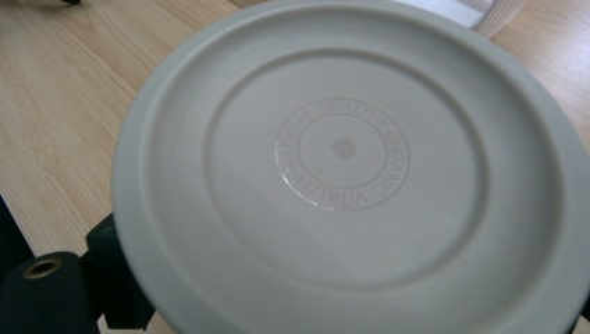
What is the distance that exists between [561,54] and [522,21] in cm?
4.2

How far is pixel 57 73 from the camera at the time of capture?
8.14 inches

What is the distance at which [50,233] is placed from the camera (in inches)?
5.89

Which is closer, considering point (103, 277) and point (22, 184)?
point (103, 277)

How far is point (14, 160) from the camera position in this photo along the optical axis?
0.560ft

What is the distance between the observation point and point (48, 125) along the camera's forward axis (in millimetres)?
183

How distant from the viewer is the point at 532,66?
0.22m

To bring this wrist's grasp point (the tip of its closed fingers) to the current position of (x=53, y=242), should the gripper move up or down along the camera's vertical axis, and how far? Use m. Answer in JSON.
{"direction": "down", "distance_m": 0.031}

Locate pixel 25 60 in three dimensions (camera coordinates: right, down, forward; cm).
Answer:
(-19.0, -7.5, 21.2)

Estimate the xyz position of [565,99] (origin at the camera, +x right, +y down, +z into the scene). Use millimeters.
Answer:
(181, -45, 200)

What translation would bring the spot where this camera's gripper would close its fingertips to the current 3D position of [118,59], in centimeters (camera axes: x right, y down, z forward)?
(-13.4, -8.3, 10.2)

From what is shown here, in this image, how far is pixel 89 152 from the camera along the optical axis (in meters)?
0.17

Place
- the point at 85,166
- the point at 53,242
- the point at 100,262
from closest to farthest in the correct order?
the point at 100,262 → the point at 53,242 → the point at 85,166

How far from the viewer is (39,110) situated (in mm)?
190

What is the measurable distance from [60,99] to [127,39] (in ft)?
0.21

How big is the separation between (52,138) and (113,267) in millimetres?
165

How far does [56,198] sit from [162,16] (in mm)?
161

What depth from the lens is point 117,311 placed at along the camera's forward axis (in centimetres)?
6.2

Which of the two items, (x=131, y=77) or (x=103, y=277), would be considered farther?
(x=131, y=77)

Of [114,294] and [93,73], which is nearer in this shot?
[114,294]

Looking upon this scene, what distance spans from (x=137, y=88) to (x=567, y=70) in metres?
0.30

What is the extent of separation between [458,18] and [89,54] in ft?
0.93

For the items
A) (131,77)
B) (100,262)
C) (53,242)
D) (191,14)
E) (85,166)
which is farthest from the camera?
(191,14)

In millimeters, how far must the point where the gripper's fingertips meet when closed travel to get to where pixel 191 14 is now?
204

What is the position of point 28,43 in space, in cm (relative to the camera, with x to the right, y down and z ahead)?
(-19.6, -9.0, 22.1)

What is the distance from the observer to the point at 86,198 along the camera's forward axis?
159 mm

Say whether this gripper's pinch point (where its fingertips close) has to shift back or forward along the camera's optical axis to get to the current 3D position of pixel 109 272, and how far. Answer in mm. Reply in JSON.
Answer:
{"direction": "back", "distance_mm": 52}
